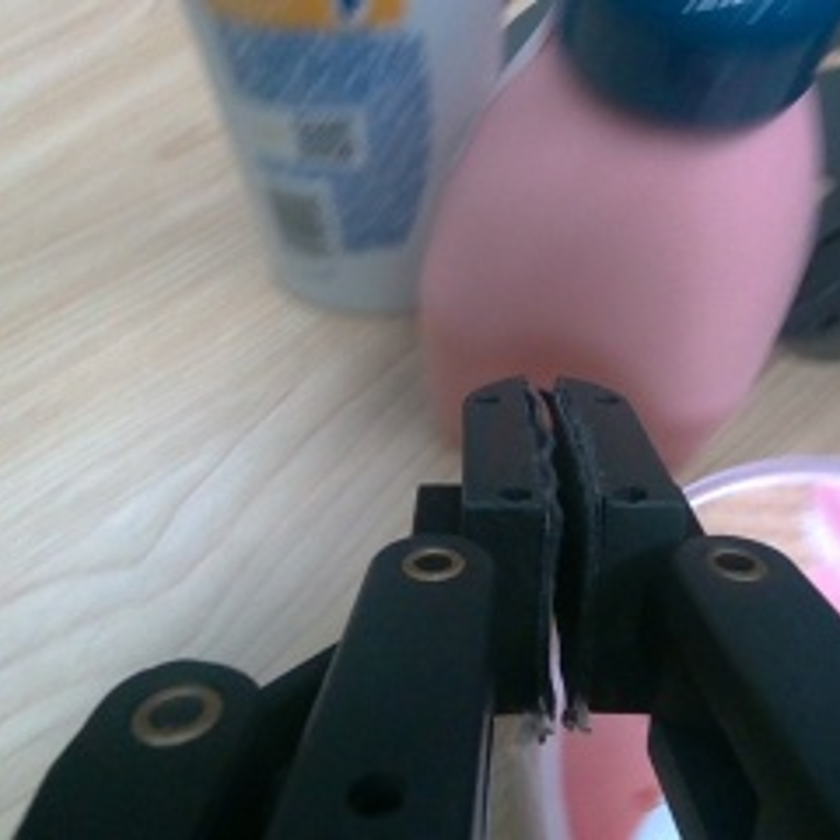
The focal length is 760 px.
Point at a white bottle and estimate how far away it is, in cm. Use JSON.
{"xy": [351, 78], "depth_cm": 13.8}
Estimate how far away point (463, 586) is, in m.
0.071
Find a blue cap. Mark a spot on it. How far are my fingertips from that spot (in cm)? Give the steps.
Where the fingertips would meet: at (534, 471), depth ≈ 11.4 cm
Blue cap: at (698, 61), depth ≈ 9.1 cm
Forward = object depth - fingertip depth = 9.1 - 11.4 = -2.3 cm
Right of the fingertips ≈ 1.8 cm
Down from the fingertips ≈ -5.1 cm
Distance = sqrt(forward^2 + right^2 + down^2) = sqrt((-2.3)^2 + 1.8^2 + (-5.1)^2) = 5.9 cm
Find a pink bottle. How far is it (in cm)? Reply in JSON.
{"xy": [631, 204], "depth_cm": 10.9}
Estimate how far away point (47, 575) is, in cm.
18.6
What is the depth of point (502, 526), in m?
0.080
